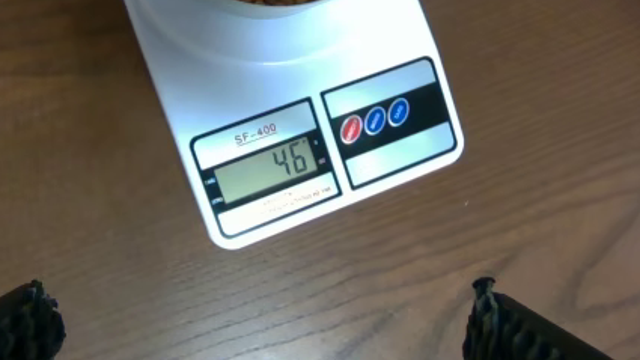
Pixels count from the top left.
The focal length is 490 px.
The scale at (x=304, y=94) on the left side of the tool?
no
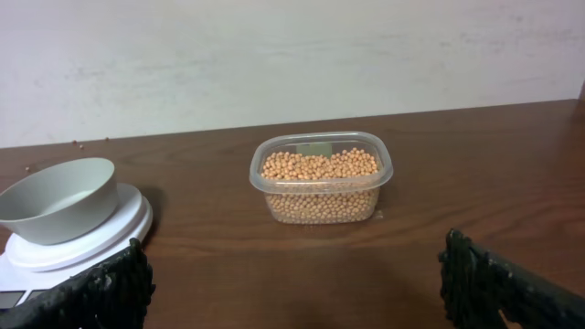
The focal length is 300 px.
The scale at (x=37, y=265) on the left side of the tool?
yes
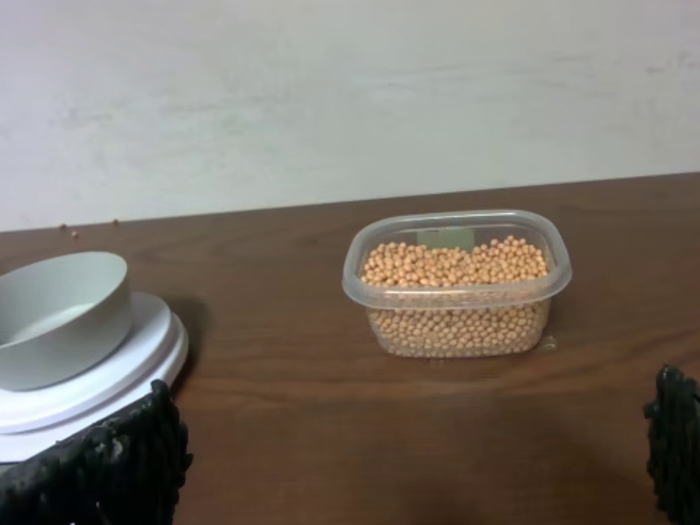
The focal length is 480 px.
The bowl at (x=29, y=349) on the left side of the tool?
yes
